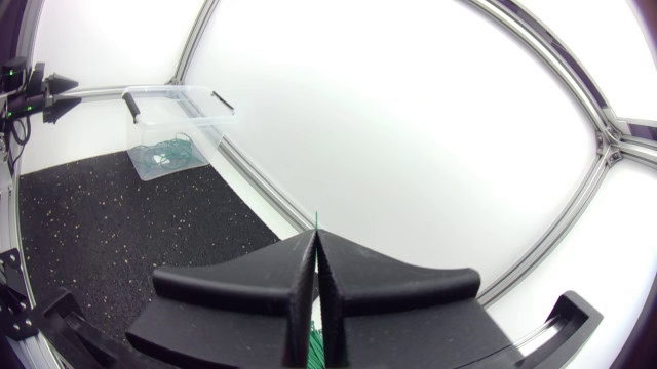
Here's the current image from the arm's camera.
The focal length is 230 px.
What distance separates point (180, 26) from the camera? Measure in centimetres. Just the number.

67

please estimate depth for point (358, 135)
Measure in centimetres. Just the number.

56

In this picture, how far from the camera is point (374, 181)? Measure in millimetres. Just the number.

563

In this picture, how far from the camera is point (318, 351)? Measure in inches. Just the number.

12

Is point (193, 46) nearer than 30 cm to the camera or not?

nope

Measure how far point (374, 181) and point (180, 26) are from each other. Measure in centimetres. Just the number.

92

